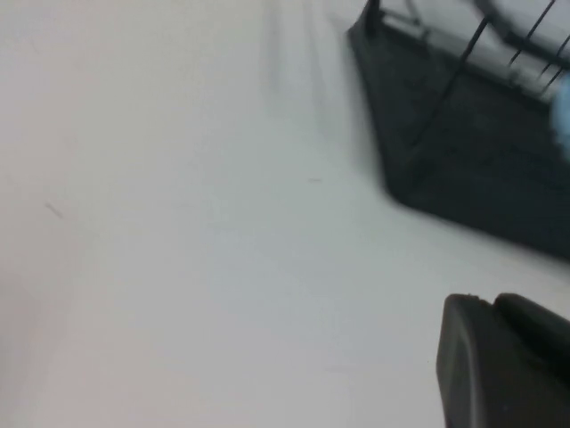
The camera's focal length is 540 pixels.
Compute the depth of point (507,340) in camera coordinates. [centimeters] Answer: 9.3 centimeters
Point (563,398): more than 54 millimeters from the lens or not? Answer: yes
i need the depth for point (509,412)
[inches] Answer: 2.8 inches
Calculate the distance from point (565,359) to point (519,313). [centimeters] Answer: 1.7 centimeters
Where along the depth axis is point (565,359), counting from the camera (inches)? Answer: 3.4 inches
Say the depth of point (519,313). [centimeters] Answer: 10.3 centimeters
